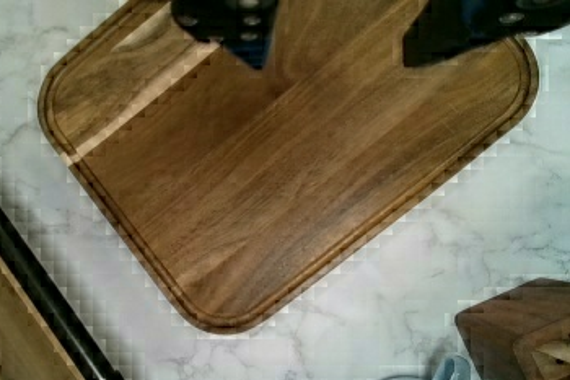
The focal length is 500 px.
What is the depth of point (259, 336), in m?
0.457
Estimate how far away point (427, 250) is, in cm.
44.5
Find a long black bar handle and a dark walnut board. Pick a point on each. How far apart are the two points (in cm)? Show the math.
Long black bar handle: at (15, 251), depth ≈ 39.2 cm
Dark walnut board: at (276, 172), depth ≈ 45.2 cm
Difference across the image ≈ 21.7 cm
Depth difference = 45.2 - 39.2 = 6.0 cm
Straight-line distance = √(difference across the image² + depth difference²) = √(21.7² + 6.0²) = 22.5 cm
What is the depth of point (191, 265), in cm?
45.3
